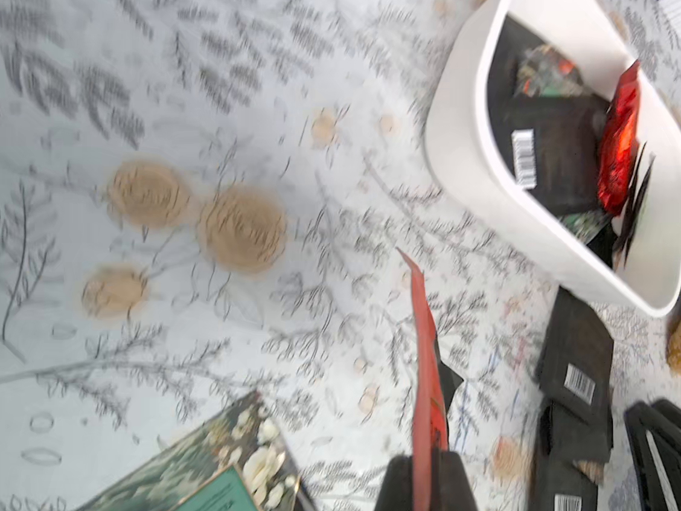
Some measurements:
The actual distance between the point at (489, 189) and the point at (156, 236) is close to 7 in.
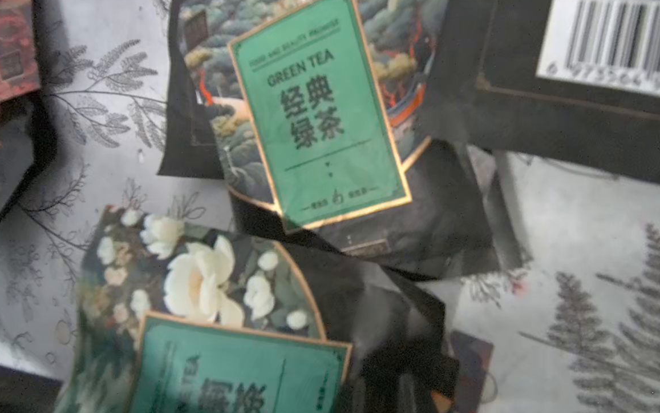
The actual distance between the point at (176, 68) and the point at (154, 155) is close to 1 in.
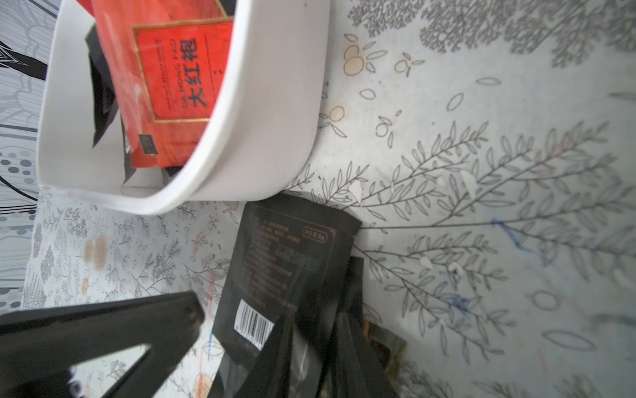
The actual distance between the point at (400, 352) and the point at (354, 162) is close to 3 in.
